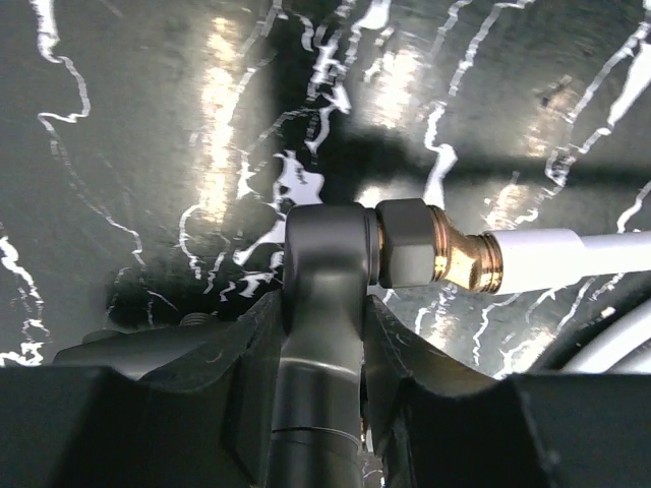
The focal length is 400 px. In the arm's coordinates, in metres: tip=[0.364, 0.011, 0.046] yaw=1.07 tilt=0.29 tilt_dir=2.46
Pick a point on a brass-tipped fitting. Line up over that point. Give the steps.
Brass-tipped fitting: pixel (469, 261)
Spot straight below the gripper: (321, 299)
Offset right in the picture ~ 0.043 m
Offset up in the picture ~ 0.032 m
Picture right, in the arm's axes = (cos(yaw), sin(yaw)) = (cos(1.07), sin(1.07)) = (0.480, 0.877)
Picture up, in the arm's axes = (-sin(yaw), cos(yaw)) = (-0.877, 0.480)
Move = offset right * picture right + offset up * picture up = 0.043 * (0.480, 0.877) + 0.032 * (-0.877, 0.480) = (-0.007, 0.053) m
Target = tip + move = (0.364, 0.011) + (-0.007, 0.053) = (0.357, 0.064) m
Distance to move = sqrt((-0.007)**2 + 0.053**2) = 0.053 m
Lined up already (within 0.02 m)? 0.053 >= 0.02, so no
